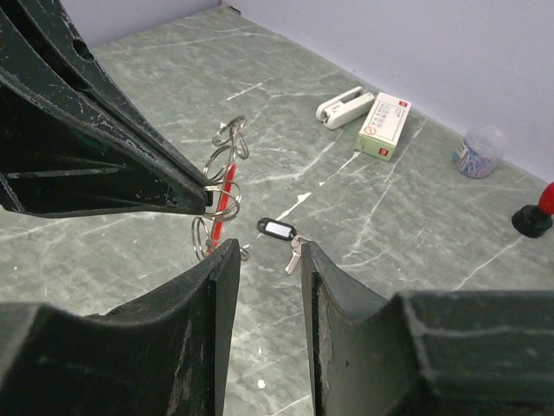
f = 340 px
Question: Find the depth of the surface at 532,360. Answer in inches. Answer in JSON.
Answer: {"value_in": 1.2}

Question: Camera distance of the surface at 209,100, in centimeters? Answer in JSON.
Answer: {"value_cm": 55.7}

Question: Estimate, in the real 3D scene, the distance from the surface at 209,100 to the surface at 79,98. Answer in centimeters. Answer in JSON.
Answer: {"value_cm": 45.1}

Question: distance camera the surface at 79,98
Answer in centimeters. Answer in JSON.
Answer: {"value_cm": 12.8}

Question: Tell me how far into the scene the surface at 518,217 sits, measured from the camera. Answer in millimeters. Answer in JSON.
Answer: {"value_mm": 446}

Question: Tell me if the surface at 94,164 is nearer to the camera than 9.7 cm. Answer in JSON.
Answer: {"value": false}

